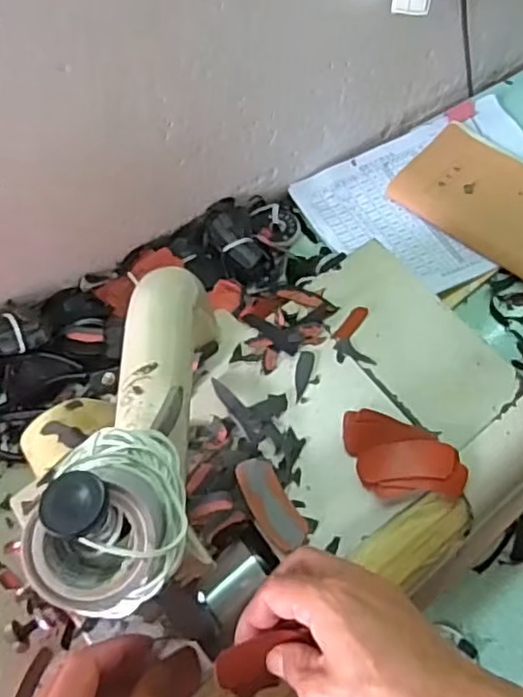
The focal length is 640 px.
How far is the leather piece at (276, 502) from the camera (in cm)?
42.9
